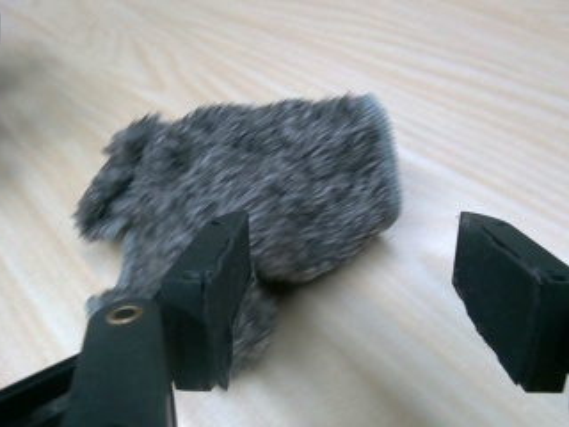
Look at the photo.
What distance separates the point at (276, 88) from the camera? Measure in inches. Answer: approx. 9.6 inches
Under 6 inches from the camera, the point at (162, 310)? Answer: yes
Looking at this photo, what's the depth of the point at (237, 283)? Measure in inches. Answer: approx. 3.6 inches
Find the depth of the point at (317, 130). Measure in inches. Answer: approx. 6.5 inches
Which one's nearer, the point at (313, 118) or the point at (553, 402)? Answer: the point at (553, 402)
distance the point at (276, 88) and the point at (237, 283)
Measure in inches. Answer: approx. 7.1 inches
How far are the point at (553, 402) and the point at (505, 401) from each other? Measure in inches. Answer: approx. 0.6 inches
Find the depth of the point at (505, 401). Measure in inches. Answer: approx. 5.2 inches
